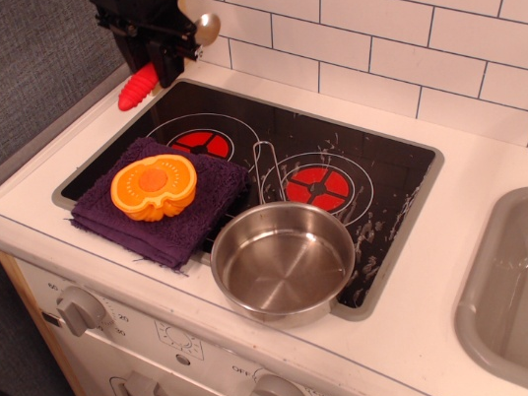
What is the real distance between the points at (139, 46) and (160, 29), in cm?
5.5
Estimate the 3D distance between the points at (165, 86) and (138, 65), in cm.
3.1
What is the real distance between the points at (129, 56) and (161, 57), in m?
0.040
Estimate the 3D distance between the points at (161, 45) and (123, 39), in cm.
4.0
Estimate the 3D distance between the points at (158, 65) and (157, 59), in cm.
0.7
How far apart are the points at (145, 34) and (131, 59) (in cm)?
3.1
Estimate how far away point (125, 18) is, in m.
0.464
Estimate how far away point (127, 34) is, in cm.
48.4
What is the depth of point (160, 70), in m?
0.490
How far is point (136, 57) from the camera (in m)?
0.504
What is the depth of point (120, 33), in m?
0.481
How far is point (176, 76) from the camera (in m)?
0.513
